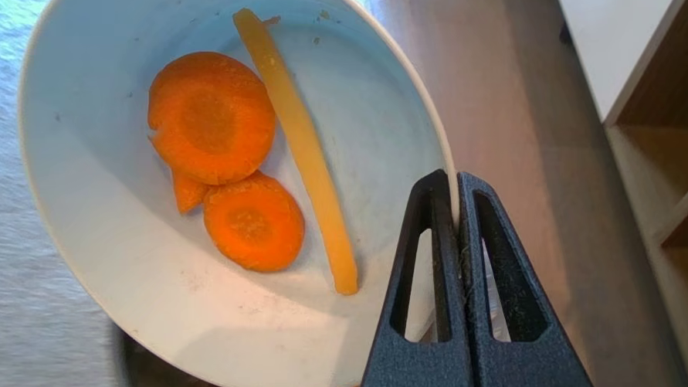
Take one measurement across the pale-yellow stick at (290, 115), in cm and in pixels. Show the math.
Physical size ≈ 9.8 cm
Endpoints: (250, 10), (357, 291)
Size in pixels = √((357 - 250)² + (291 - 10)²) = 301 px
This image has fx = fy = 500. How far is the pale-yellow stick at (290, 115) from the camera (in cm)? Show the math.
Depth = focal length × physical size / size in pixels = 500 × 9.8 / 301 = 16.3 cm
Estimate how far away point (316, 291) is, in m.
0.182
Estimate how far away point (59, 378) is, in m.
0.496
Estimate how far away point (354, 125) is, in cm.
16.7
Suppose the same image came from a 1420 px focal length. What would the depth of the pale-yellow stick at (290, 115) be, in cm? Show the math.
Depth = focal length × physical size / size in pixels = 1420 × 9.8 / 301 = 46.2 cm
